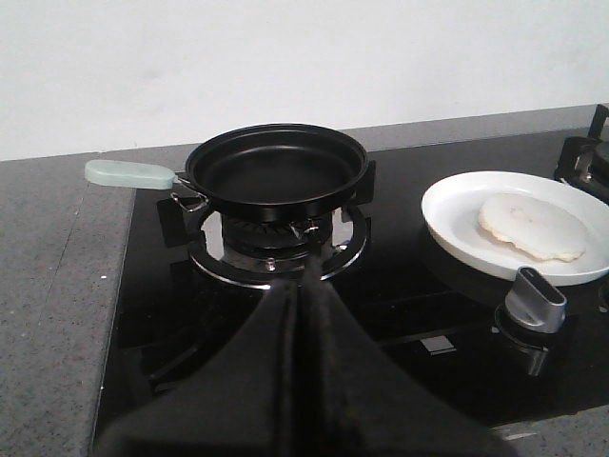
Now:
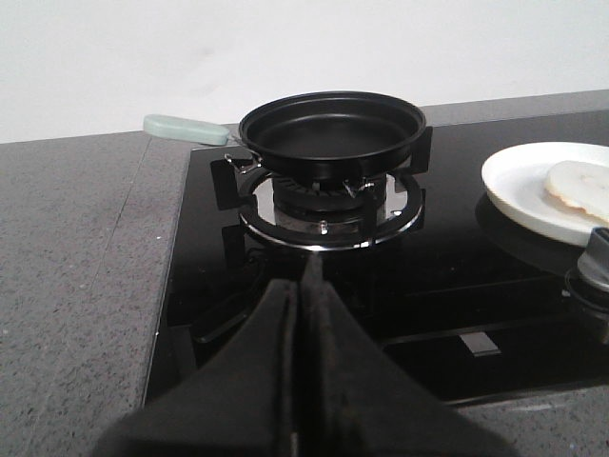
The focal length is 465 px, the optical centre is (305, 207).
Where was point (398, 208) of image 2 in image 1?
[344, 241]
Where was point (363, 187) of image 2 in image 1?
[309, 229]
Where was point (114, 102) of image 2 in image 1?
[57, 124]
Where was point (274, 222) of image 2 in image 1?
[222, 259]
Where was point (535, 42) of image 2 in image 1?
[474, 66]
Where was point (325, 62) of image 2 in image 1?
[275, 84]
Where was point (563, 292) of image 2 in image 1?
[493, 329]
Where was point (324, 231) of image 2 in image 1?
[271, 268]
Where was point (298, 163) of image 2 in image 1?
[244, 208]
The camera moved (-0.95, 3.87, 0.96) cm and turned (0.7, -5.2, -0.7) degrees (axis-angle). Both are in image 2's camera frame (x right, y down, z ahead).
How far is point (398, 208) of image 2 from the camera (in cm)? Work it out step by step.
In image 1: (344, 241)
Lens distortion: small
Corrected for the turn = (344, 241) rotated by (-0.7, 5.2, 0.7) degrees = (387, 248)
Parallax in y = 248 - 208 = 40 px
Pixels from centre = 248 - 207 = 41 px
Depth = (focal length * move down - pixels from centre * move ahead) / parallax = (465 * 3.87 - 41 * 0.96) / 40 = (1799.55 - 39.36) / 40 = 1760.19 / 40 = 44.0 cm
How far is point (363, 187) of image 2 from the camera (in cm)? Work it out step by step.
In image 1: (309, 229)
Lens distortion: small
Corrected for the turn = (309, 229) rotated by (-0.7, 5.2, 0.7) degrees = (351, 235)
Parallax in y = 235 - 187 = 48 px
Pixels from centre = 235 - 207 = 28 px
Depth = (focal length * move down - pixels from centre * move ahead) / parallax = (465 * 3.87 - 28 * 0.96) / 48 = (1799.55 - 26.88) / 48 = 1772.67 / 48 = 36.9 cm
